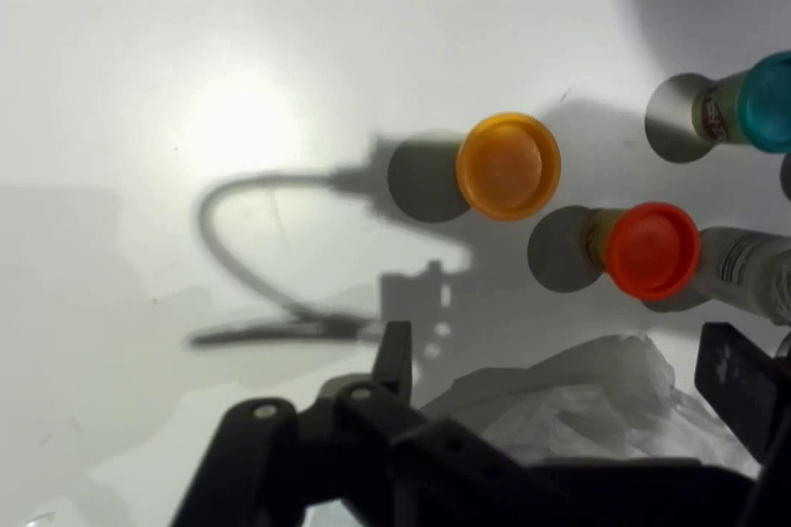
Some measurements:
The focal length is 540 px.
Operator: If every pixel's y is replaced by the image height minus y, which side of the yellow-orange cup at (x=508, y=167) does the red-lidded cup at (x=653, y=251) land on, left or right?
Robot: right
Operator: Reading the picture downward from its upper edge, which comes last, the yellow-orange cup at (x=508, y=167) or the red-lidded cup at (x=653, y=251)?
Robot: the red-lidded cup
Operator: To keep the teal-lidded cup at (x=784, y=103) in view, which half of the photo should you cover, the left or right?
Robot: left
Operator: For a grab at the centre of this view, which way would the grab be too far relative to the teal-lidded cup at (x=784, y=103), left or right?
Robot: left
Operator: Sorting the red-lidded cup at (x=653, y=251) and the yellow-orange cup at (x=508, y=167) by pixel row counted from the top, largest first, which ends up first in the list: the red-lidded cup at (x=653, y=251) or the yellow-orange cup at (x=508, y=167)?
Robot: the red-lidded cup
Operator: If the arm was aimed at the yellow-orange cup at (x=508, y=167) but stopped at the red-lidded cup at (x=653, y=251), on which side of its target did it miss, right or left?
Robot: right
